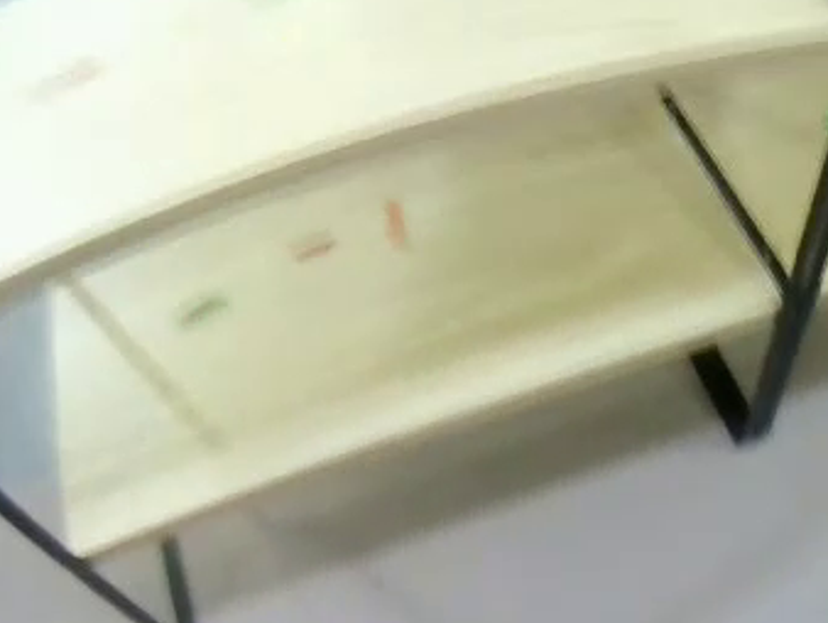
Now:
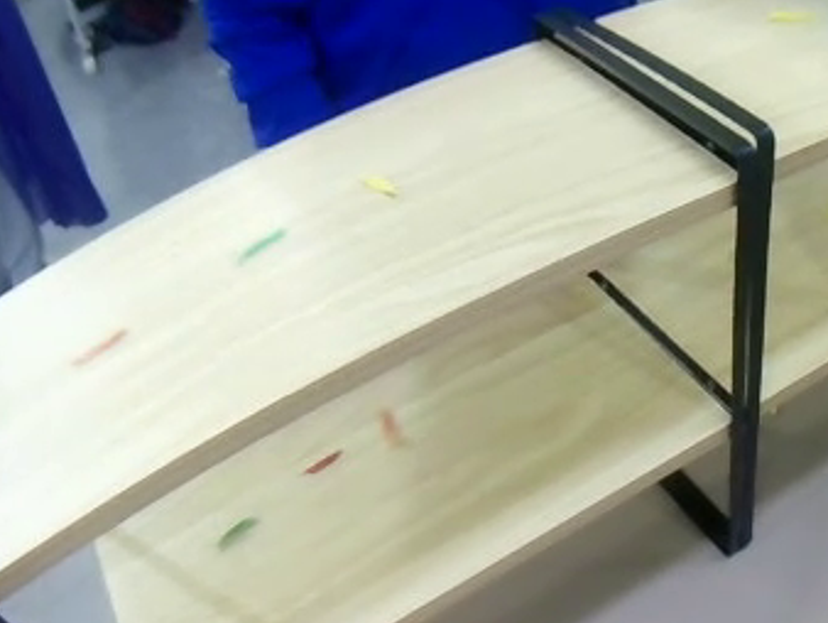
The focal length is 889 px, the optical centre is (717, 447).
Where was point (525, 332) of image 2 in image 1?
[575, 148]
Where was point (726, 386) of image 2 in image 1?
[785, 263]
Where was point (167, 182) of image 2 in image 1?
out of view
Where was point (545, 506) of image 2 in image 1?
[552, 350]
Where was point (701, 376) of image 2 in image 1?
[759, 245]
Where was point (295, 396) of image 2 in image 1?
[269, 170]
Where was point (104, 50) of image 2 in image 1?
out of view
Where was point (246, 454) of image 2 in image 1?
[233, 225]
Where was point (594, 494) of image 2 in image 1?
[610, 349]
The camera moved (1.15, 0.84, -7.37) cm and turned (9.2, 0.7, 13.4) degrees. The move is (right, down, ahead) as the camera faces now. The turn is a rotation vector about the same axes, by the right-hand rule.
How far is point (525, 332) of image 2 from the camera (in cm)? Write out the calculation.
Same point in image 1: (575, 148)
Lens distortion: too large to triangulate
Depth ≈ 60.9 cm
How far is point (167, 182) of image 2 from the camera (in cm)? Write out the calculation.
Same point in image 1: out of view, so can't triangulate
Depth ≈ 228.7 cm
